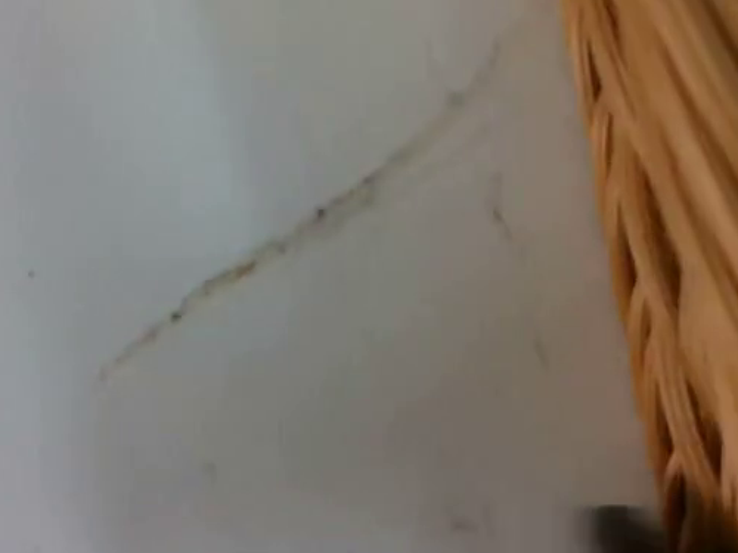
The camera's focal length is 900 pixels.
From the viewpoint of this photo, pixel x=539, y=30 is 127 millimeters away.
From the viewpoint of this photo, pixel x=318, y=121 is 121 millimeters away.
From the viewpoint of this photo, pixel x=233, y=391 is 117 millimeters away.
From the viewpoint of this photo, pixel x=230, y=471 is 116 millimeters away.
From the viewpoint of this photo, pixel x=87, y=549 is 112 millimeters away.
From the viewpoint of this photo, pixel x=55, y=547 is 111 millimeters away.
